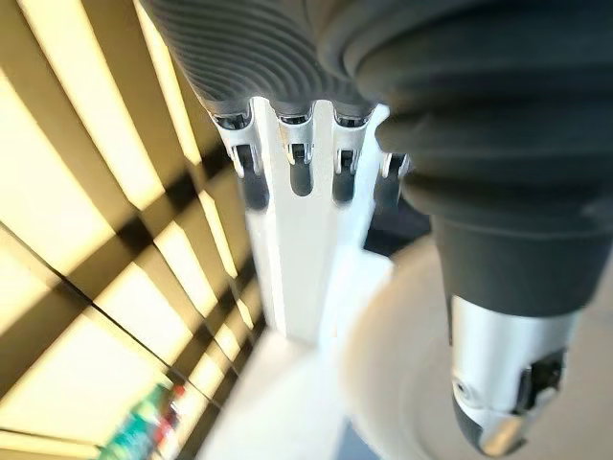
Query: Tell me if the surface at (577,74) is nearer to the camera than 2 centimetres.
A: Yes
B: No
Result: B: No
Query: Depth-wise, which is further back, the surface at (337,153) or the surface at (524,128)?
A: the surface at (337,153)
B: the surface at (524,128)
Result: A: the surface at (337,153)
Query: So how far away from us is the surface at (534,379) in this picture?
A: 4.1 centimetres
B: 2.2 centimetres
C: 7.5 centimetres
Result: C: 7.5 centimetres
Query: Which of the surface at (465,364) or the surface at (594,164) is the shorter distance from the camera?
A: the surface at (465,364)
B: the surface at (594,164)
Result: B: the surface at (594,164)
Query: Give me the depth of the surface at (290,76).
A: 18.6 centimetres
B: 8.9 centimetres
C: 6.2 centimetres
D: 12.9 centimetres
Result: B: 8.9 centimetres
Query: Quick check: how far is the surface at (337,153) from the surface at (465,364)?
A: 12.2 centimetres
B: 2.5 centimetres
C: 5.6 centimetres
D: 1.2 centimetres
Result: A: 12.2 centimetres
